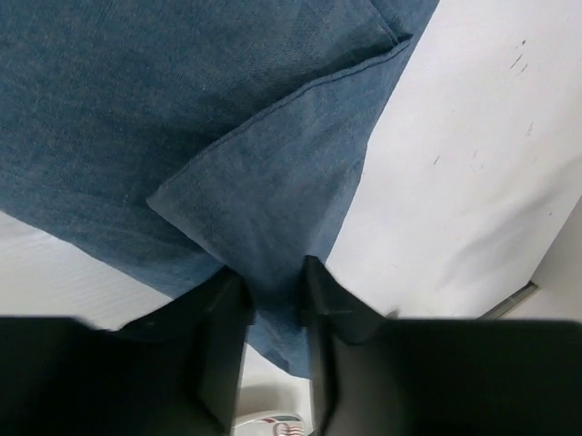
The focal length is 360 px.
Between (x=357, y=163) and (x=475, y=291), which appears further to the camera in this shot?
(x=475, y=291)

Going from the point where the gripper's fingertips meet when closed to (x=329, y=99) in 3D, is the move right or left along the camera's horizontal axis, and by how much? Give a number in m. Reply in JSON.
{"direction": "right", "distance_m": 0.021}

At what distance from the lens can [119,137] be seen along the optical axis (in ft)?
0.36

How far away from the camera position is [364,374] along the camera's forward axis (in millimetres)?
41

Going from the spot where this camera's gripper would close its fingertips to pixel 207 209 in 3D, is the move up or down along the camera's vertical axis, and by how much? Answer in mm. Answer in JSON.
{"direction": "up", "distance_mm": 21}

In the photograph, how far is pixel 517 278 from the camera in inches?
21.54

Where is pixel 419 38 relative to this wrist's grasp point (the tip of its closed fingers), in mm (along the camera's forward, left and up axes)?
(17, -67, 103)

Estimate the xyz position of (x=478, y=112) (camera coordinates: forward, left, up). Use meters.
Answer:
(0.239, -0.127, 0.074)

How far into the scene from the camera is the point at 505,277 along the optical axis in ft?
1.65

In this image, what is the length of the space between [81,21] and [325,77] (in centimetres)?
8.0

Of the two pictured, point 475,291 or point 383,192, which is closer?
point 383,192

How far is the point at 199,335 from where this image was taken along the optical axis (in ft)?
0.23

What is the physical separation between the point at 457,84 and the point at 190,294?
19.7 cm

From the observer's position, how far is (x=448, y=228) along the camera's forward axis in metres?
0.31

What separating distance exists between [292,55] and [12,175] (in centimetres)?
9.8

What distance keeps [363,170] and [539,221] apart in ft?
1.20

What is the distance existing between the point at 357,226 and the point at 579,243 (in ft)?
1.77

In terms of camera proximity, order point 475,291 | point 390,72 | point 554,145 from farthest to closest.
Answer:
point 475,291 > point 554,145 > point 390,72

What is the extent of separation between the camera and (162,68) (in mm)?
109

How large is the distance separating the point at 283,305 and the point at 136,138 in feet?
0.26

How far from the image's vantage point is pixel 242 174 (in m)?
0.12

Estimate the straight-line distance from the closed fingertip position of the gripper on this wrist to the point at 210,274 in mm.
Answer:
29

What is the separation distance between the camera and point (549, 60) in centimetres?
25.3

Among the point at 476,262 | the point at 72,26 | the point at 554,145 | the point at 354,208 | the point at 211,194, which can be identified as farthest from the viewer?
the point at 476,262

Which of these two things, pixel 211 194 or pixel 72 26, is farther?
pixel 211 194

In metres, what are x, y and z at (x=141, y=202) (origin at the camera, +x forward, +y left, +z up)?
(0.123, 0.052, 0.007)

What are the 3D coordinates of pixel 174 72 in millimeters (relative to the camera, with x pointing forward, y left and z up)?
(111, 36, 47)
